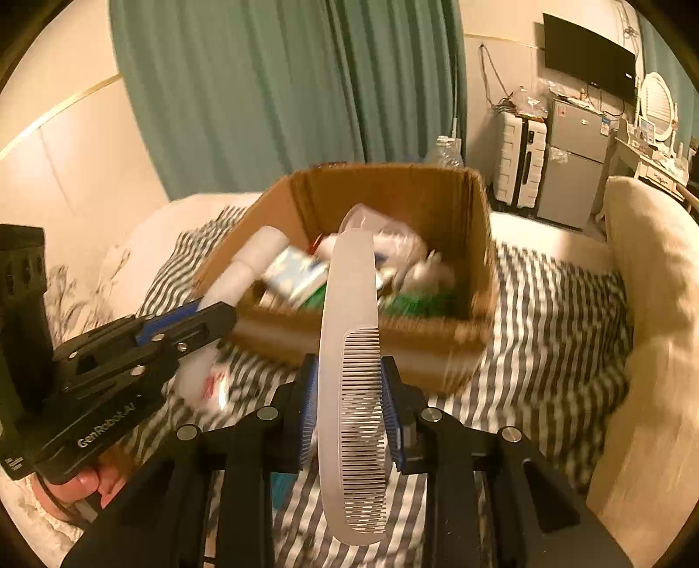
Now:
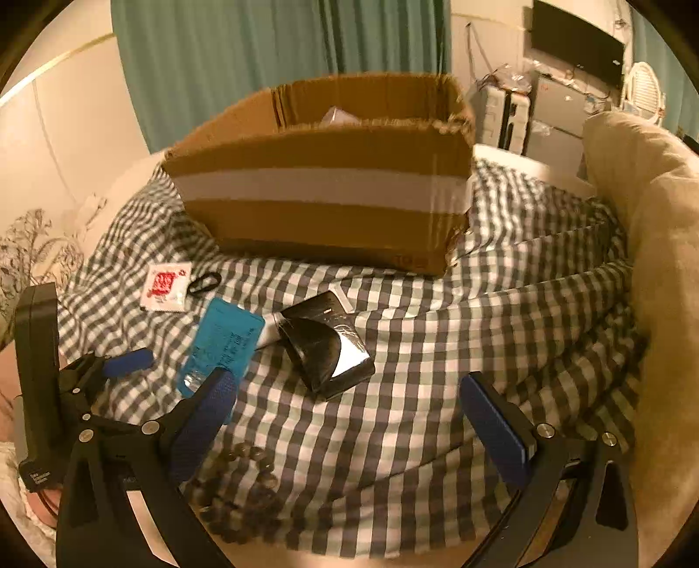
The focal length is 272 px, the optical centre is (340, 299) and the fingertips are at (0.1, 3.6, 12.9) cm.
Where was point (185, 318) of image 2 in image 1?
[228, 420]
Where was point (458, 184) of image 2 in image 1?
[471, 361]
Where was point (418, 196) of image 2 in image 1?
[434, 365]
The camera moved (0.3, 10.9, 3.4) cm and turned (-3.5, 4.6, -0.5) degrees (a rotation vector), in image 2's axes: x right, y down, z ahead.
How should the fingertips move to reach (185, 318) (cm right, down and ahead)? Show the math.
Same point in image 1: (228, 420)
Lens distortion: too large to triangulate
Depth: about 25.1 cm
Right of the camera: about -16.3 cm
Down from the camera: about 2.0 cm
Offset = (right, down, depth) - fingertips = (-16.3, 2.0, 25.1) - (0.1, 3.6, 12.9) = (-16.4, -1.6, 12.2) cm
Between the fingers? no
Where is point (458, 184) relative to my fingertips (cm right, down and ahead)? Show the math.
Same point in image 1: (471, 361)
Lens distortion: too large to triangulate
Depth: about 15.0 cm
Right of the camera: about 7.5 cm
Down from the camera: about -7.3 cm
Offset = (right, down, depth) - fingertips = (7.5, -7.3, 15.0) - (0.1, 3.6, 12.9) = (7.4, -10.9, 2.1) cm
Between the fingers? no
